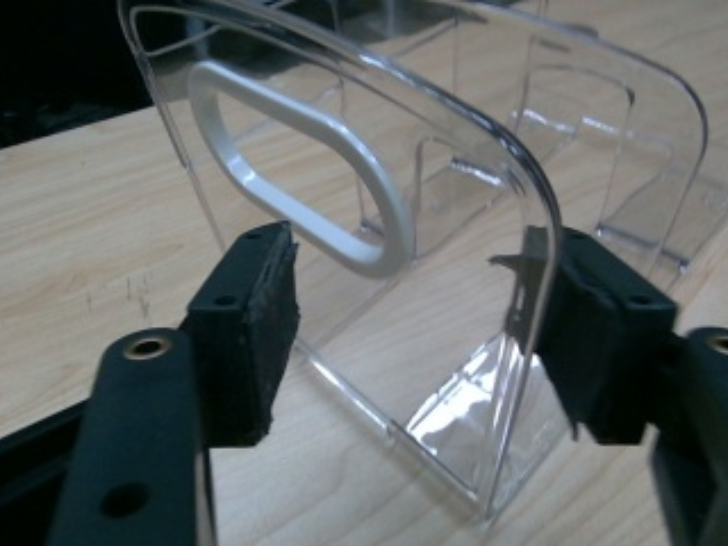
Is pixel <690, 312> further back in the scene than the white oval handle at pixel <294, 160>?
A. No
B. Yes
A
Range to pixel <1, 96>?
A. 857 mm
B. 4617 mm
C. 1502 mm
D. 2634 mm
C
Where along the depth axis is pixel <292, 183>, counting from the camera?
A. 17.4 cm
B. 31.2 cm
B
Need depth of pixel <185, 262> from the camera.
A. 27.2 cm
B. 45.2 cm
A
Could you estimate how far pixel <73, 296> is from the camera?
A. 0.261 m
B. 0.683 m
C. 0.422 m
A
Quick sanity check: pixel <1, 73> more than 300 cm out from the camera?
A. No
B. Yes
A
